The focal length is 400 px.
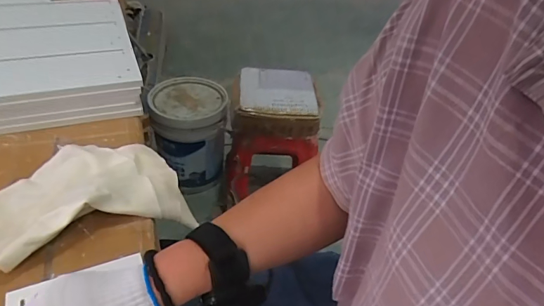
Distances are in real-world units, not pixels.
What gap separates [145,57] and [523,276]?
9.044 ft

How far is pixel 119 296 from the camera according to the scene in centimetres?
31.4

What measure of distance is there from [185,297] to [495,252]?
0.24m

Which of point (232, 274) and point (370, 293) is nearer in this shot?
point (370, 293)

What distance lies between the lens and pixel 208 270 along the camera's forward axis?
344mm

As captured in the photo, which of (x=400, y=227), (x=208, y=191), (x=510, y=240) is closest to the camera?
(x=510, y=240)

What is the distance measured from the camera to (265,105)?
1.30 meters

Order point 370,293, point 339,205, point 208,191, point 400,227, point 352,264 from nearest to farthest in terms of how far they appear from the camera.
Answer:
1. point 400,227
2. point 370,293
3. point 352,264
4. point 339,205
5. point 208,191

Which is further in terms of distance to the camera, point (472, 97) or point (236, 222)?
point (236, 222)

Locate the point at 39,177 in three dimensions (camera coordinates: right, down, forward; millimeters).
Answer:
(-304, 32, 518)

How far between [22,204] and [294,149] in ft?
3.35

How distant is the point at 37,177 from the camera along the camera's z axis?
51.9 cm

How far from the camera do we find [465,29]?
0.21 m

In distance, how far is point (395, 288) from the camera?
251 millimetres

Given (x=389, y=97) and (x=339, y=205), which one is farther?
(x=339, y=205)

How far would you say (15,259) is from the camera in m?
0.41

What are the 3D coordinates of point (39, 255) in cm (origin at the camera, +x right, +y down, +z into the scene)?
(-25.9, 11.4, 44.2)

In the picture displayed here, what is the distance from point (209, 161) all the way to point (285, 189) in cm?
130.8

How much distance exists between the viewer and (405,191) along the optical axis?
245mm

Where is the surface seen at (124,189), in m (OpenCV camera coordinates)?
(-0.183, 0.045, 0.495)

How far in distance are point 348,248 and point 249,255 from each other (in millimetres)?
91

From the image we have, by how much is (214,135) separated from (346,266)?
4.271 feet

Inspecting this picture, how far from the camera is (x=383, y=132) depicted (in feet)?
0.92
